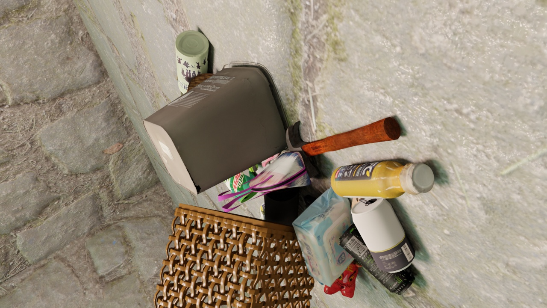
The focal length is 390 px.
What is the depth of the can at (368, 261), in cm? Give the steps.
Opposite edges: (343, 233), (408, 287)
True span ≈ 14.9 cm
Span in the image = √((408 - 343)² + (287 - 233)²) = 85 px
Distance from the camera = focal length × true span / span in the image = 390 × 14.9 / 85 = 68.4 cm
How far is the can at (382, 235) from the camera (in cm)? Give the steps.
Opposite edges: (362, 198), (401, 270)
True span ≈ 13.3 cm
Span in the image = √((401 - 362)² + (270 - 198)²) = 82 px
Distance from the camera = focal length × true span / span in the image = 390 × 13.3 / 82 = 63.3 cm
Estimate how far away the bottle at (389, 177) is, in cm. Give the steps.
Opposite edges: (330, 179), (434, 179)
True span ≈ 15.2 cm
Span in the image = 434 - 330 = 104 px
Distance from the camera = focal length × true span / span in the image = 390 × 15.2 / 104 = 57.0 cm
